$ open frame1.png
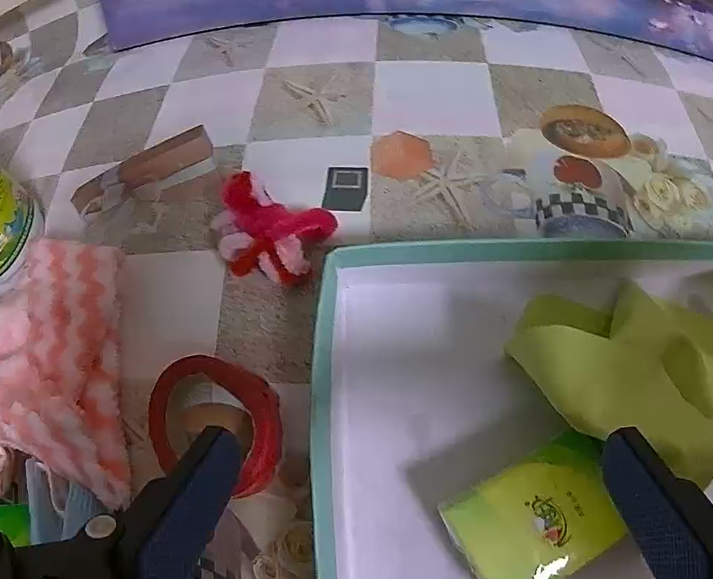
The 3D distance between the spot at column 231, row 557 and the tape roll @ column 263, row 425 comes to 5.9 cm.
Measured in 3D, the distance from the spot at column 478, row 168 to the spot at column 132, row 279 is 17.8 cm.
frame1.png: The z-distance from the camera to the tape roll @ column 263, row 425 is 16.0 cm.
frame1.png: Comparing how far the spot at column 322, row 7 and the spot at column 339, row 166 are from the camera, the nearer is the spot at column 339, row 166.
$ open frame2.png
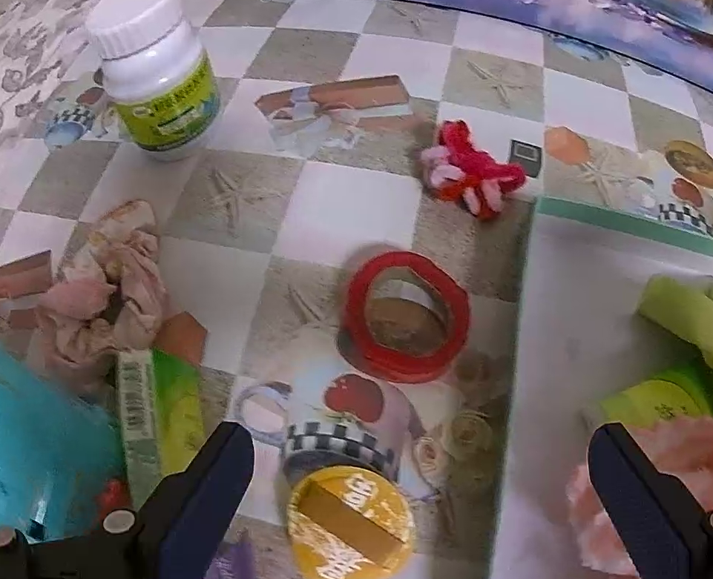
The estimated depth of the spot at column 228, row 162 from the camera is 25.0 cm.
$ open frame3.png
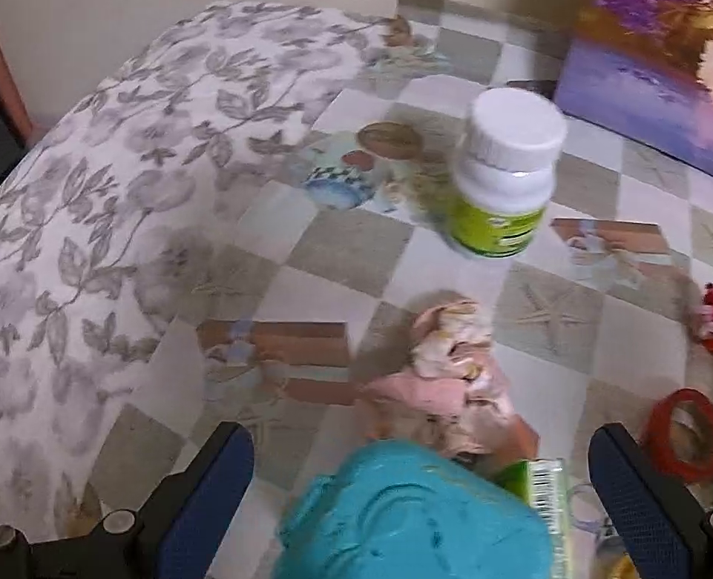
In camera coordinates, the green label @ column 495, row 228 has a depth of 24.1 cm.
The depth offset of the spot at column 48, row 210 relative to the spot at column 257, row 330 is 7.3 cm.
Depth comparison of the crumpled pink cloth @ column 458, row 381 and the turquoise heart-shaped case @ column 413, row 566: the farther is the crumpled pink cloth.
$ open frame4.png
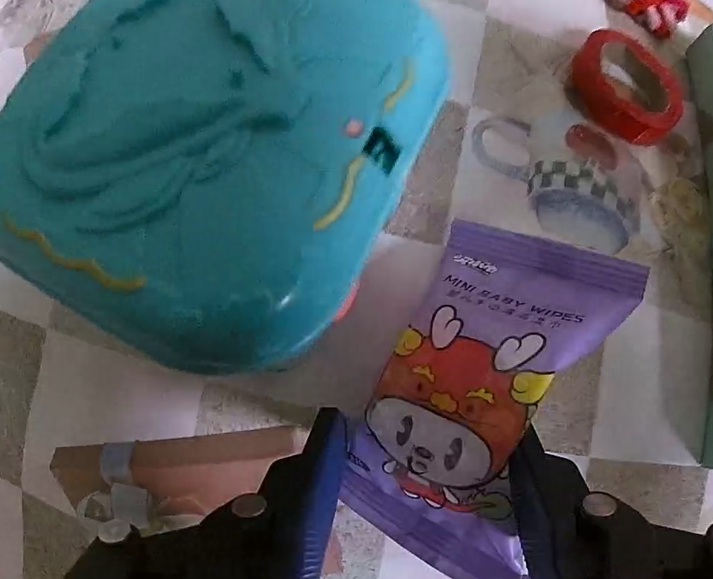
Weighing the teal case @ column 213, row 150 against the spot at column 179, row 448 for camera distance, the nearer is the teal case @ column 213, row 150.
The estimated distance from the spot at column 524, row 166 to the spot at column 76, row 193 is 15.1 cm.
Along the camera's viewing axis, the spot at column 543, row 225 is 15.6 cm out.
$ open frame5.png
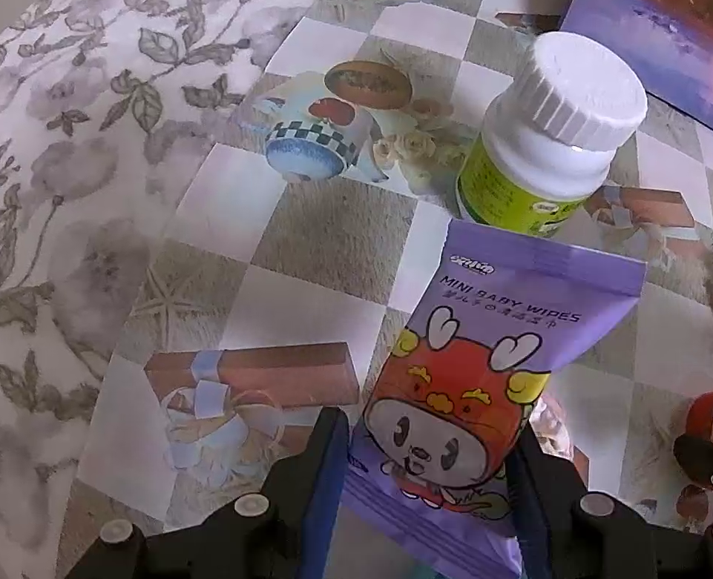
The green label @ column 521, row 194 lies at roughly 17.4 cm from the camera.
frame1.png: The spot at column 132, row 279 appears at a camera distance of 20.6 cm.
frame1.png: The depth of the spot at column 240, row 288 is 19.8 cm.
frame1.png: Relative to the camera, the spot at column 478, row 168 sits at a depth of 21.0 cm.
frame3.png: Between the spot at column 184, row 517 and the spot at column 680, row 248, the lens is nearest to the spot at column 184, row 517.
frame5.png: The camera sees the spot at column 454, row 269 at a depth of 11.2 cm.
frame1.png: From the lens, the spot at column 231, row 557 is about 15.5 cm away.
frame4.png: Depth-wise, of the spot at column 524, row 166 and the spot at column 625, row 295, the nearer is the spot at column 625, row 295.
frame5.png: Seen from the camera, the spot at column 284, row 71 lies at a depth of 25.9 cm.
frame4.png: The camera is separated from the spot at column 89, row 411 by 13.2 cm.
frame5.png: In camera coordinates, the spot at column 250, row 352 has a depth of 19.5 cm.
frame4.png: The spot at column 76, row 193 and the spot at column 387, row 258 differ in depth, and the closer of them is the spot at column 76, row 193.
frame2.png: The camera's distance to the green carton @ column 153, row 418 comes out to 14.9 cm.
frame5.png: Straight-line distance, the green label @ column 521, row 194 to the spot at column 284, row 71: 17.2 cm.
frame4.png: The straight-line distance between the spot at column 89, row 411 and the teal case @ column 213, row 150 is 11.7 cm.
